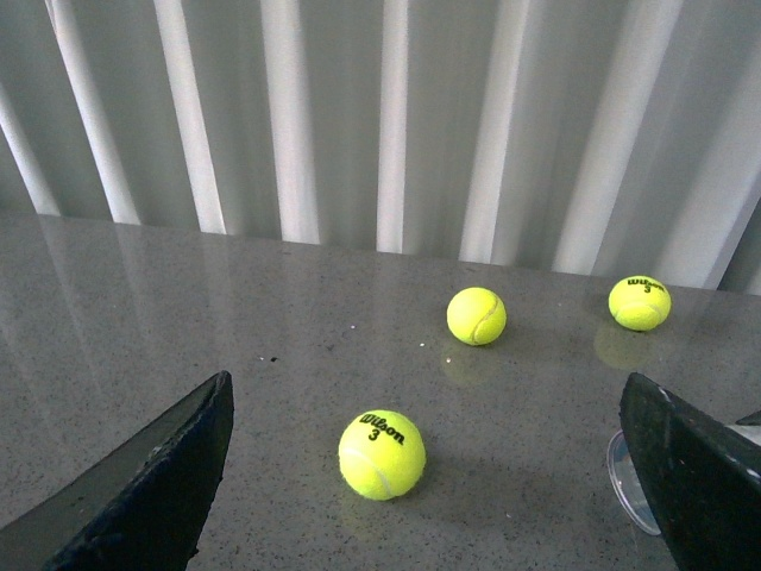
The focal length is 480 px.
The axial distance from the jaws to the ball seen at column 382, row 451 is 0.169 m.
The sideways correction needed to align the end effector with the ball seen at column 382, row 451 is 0.007 m to the left.
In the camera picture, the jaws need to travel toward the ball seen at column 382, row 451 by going down.
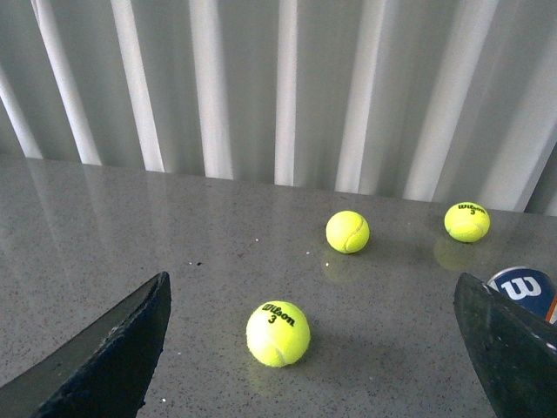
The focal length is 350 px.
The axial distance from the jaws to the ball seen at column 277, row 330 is 0.168 m.
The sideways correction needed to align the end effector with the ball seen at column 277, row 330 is 0.010 m to the left.
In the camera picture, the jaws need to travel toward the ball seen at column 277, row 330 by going down.
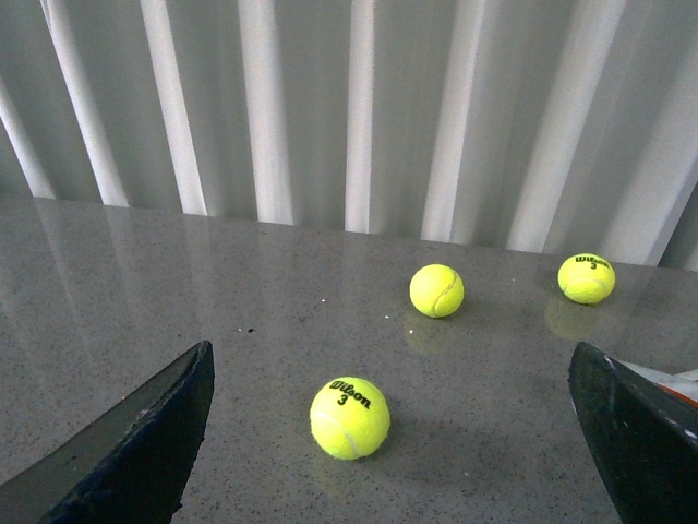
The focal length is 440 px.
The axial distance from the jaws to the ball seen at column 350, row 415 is 0.167 m.
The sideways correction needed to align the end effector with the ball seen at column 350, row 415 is 0.007 m to the left.
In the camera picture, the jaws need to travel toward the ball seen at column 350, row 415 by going down.
